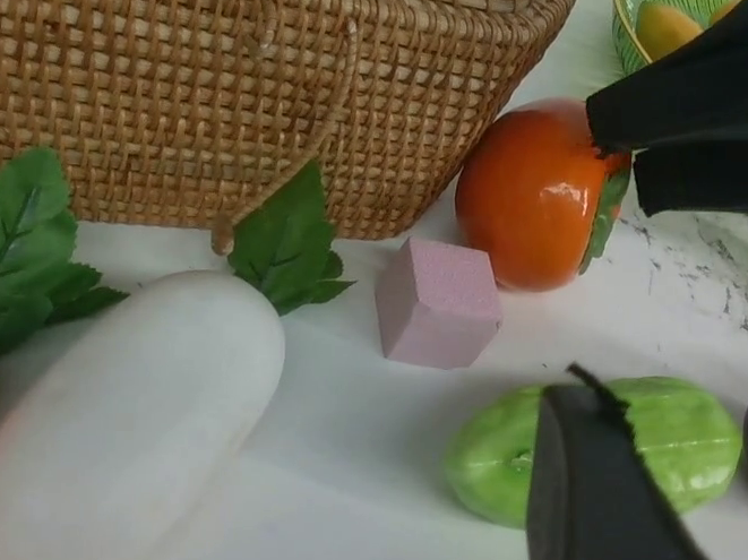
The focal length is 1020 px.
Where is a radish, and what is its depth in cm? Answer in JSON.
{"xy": [118, 439], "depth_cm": 27.2}
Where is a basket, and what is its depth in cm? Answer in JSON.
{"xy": [198, 49], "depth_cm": 33.0}
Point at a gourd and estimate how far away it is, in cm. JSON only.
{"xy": [686, 431], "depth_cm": 35.2}
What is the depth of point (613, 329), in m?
0.447
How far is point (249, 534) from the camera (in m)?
0.318
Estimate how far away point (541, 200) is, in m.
0.393
